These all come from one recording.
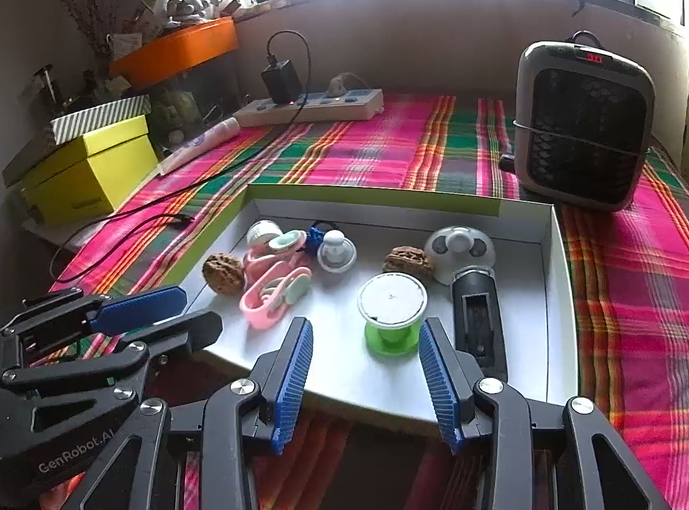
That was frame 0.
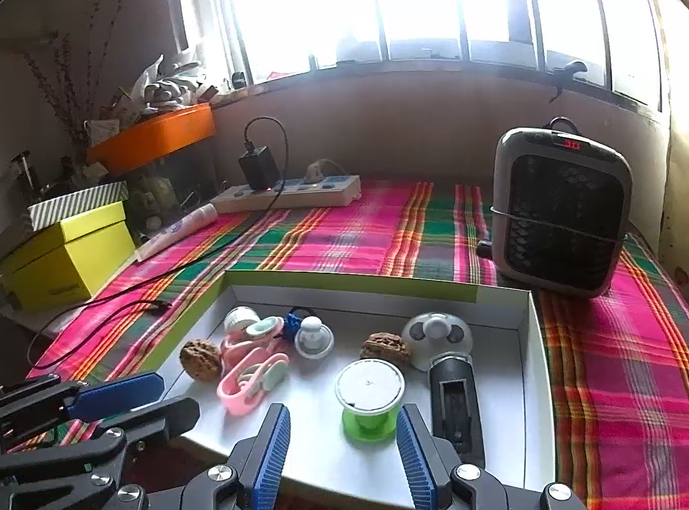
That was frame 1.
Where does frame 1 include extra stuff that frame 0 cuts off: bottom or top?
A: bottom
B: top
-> B: top
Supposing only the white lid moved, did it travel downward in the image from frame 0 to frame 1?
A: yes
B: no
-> A: yes
